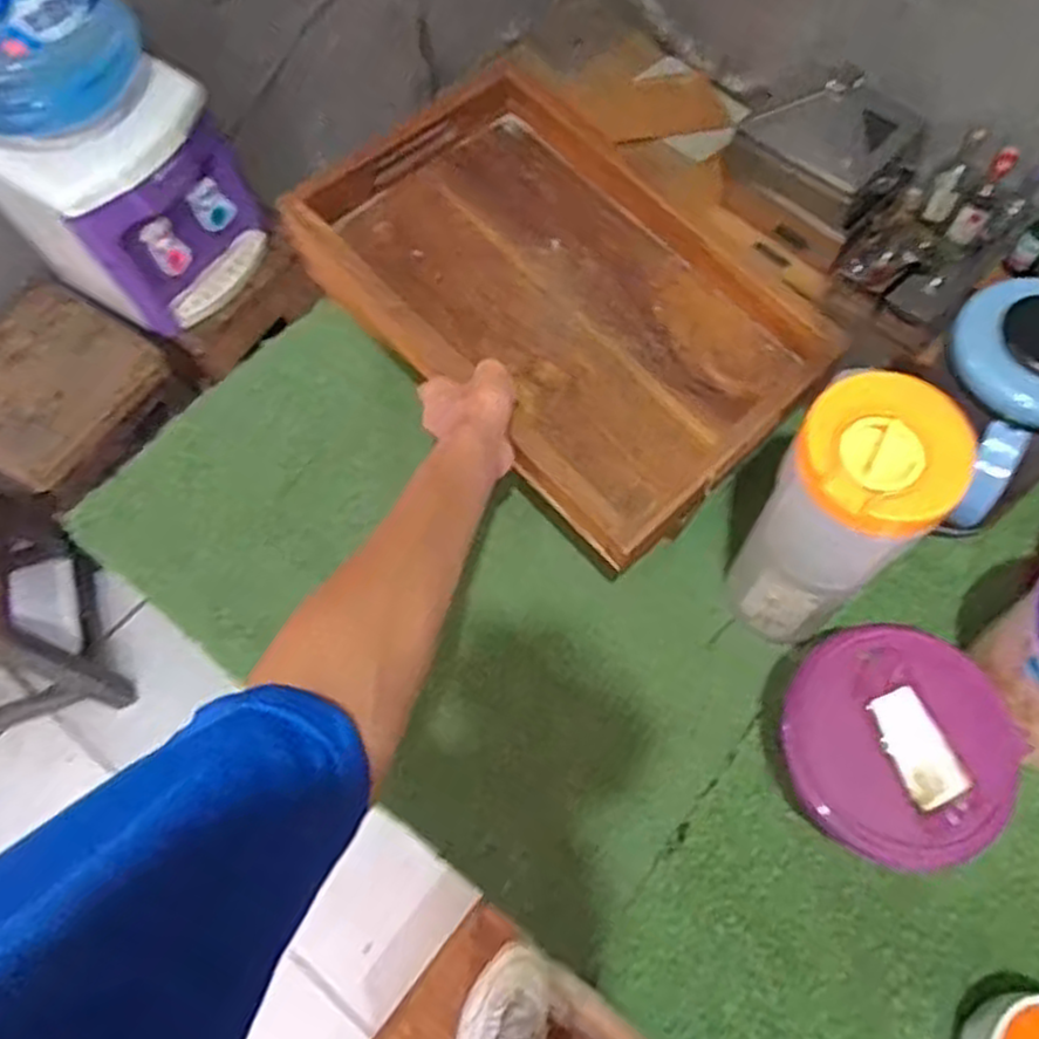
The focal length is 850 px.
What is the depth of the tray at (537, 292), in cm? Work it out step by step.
Edges: (392, 133), (735, 468)
Physical size ≈ 38.1 cm
Apparent size = √((735 - 392)² + (468 - 133)²) = 479 px
Depth = focal length · physical size / apparent size = 850 · 38.1 / 479 = 67.6 cm
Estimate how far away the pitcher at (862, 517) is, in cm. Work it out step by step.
Edges: (915, 376), (775, 643)
Physical size ≈ 20.2 cm
Apparent size = √((915 - 775)² + (643 - 376)²) = 301 px
Depth = focal length · physical size / apparent size = 850 · 20.2 / 301 = 57.0 cm
